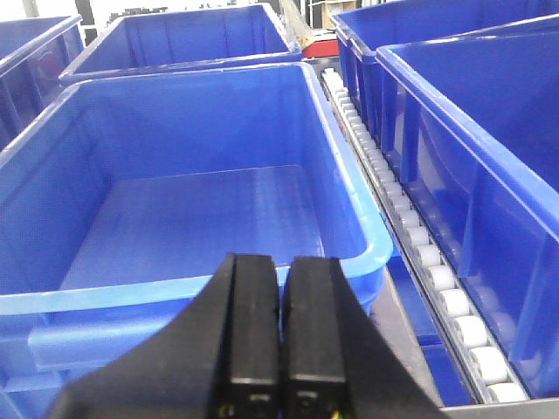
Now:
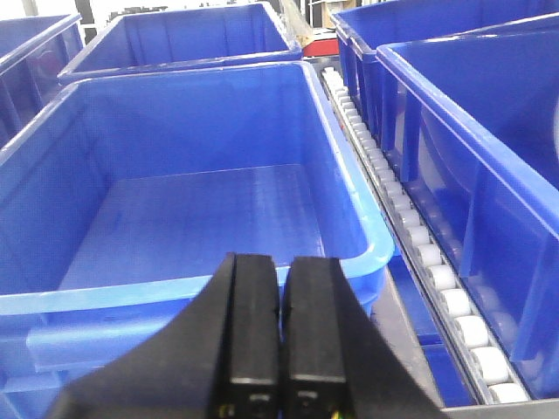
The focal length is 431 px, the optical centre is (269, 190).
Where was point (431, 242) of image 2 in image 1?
[430, 242]
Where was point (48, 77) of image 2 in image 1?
[49, 78]
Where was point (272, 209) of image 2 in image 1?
[272, 210]
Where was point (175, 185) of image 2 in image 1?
[175, 186]
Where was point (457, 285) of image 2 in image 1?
[456, 286]
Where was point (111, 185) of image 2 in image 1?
[111, 186]
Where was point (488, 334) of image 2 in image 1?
[487, 334]
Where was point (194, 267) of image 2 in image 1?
[194, 267]
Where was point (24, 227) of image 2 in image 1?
[26, 227]
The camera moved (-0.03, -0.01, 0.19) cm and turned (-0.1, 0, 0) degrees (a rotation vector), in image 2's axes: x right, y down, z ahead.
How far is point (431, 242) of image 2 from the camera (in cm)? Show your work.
Match in image 1: (430, 242)
Lens distortion: small
Corrected for the turn = (430, 242) rotated by (0.1, 0, 0) degrees = (430, 241)
Disparity in x = 430 − 431 = -1 px, too small to triangulate
Depth by eye ≈ 51.6 cm
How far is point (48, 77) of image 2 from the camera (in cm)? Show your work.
Match in image 1: (49, 78)
Lens distortion: small
Corrected for the turn = (49, 78) rotated by (0.1, 0, 0) degrees = (49, 77)
Disparity in x = 49 − 48 = 1 px, too small to triangulate
Depth by eye ≈ 91.0 cm
